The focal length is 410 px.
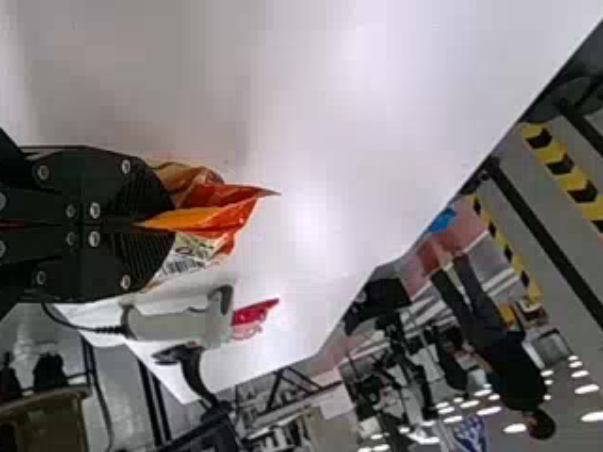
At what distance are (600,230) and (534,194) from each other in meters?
0.415

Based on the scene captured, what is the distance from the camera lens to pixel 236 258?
22.77 inches

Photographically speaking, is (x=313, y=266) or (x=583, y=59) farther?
(x=583, y=59)

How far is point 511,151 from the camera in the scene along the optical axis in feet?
8.027

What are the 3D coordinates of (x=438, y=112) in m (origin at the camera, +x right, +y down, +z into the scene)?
(0.150, -0.125, 0.445)

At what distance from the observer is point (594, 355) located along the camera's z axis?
87.89 inches

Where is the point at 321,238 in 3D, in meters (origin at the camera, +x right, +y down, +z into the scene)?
(0.030, 0.018, 0.617)

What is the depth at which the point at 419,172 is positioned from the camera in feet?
1.810

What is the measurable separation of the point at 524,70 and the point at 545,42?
3.5cm

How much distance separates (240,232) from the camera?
20.19 inches

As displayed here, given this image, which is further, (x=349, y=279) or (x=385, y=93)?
(x=349, y=279)

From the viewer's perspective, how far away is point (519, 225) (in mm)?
2500

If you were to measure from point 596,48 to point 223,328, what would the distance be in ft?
7.278

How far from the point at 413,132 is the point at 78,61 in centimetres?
34.0

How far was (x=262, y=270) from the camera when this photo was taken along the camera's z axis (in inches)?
25.38

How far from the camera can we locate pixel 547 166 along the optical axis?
222.1cm

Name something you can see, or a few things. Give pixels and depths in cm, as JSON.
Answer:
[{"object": "white handheld scanner", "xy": [178, 326], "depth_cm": 58.6}]

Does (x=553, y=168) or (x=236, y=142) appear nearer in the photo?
(x=236, y=142)
